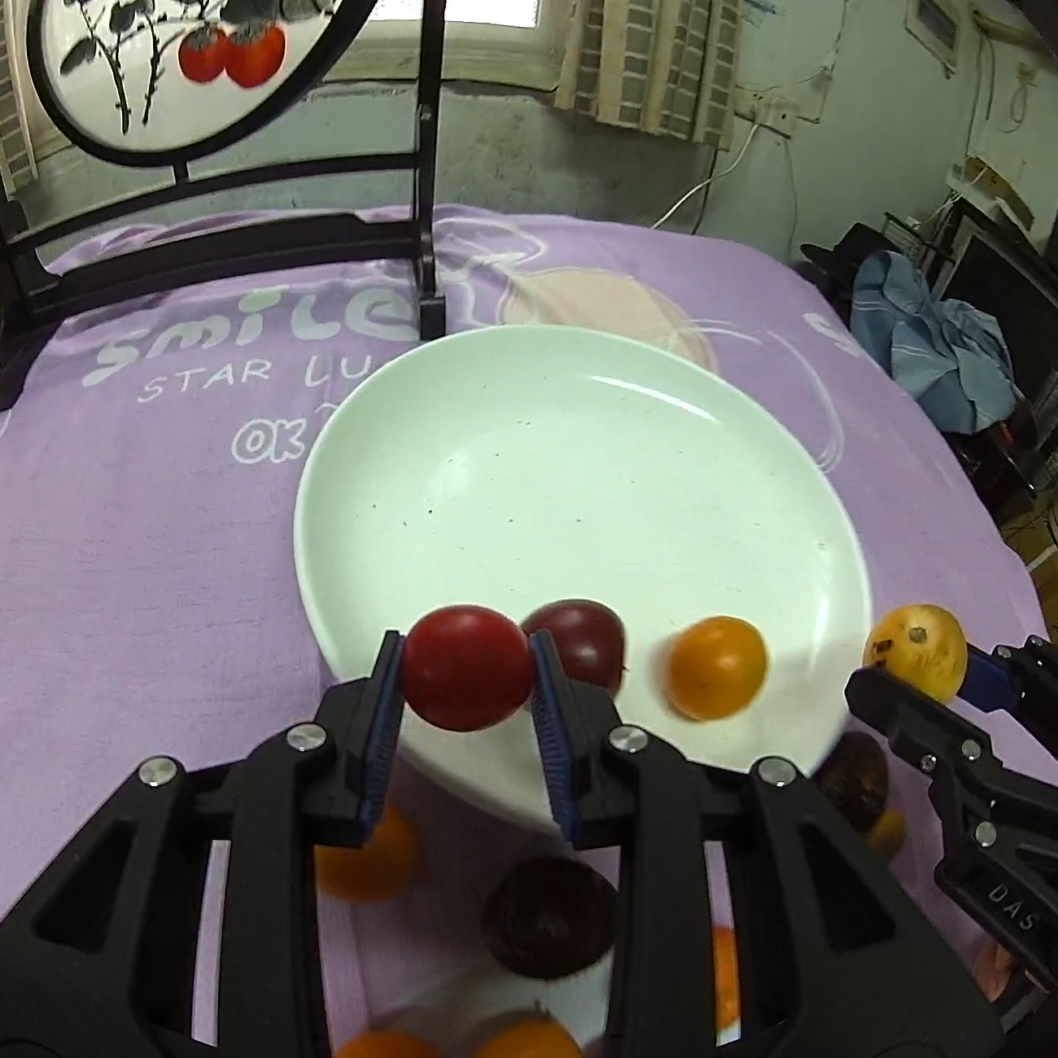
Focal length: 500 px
Tap the small orange seen at (x=719, y=655) on its right side, camera view. Does the small orange seen at (x=719, y=655) end up farther or closer, relative to the red tomato seen at (x=466, y=662)?
Answer:
Closer.
The arm nudges the small orange seen at (x=719, y=655) directly toward the red tomato seen at (x=466, y=662). In which image direction does the small orange seen at (x=719, y=655) move, left or right?
Answer:
Left.
